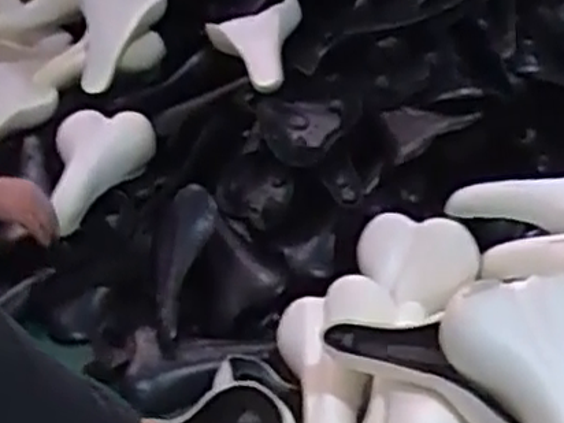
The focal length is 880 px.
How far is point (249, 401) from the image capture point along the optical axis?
0.952 metres

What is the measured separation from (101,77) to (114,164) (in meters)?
0.147

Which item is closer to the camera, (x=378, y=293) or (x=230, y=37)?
(x=378, y=293)

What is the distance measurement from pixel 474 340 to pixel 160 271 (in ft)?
1.736

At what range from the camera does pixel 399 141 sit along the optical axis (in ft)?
3.878

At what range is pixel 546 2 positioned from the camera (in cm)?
122.5

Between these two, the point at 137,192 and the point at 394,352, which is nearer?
the point at 394,352

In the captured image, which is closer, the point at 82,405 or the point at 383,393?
the point at 82,405

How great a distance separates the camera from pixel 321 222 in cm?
122.1

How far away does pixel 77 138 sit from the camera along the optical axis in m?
1.401

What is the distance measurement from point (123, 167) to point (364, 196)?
1.400 feet

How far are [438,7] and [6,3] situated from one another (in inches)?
32.00

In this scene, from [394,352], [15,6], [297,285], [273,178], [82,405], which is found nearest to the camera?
[82,405]

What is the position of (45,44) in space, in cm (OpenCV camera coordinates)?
(-42.3, -29.9, 156.8)

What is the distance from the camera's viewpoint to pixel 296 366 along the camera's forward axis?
109.1 cm

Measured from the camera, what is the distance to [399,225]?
1.142 metres

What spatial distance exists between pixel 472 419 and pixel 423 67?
0.607 m

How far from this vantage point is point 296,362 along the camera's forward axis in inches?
43.18

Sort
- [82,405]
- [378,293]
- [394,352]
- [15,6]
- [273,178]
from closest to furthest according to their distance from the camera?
[82,405] < [394,352] < [378,293] < [273,178] < [15,6]

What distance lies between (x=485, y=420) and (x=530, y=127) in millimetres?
553

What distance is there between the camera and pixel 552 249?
1.019 meters

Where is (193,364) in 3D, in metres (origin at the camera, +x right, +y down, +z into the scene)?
(-0.118, 0.204, 1.183)

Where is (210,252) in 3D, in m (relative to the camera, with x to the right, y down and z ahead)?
(-0.102, 0.058, 1.248)
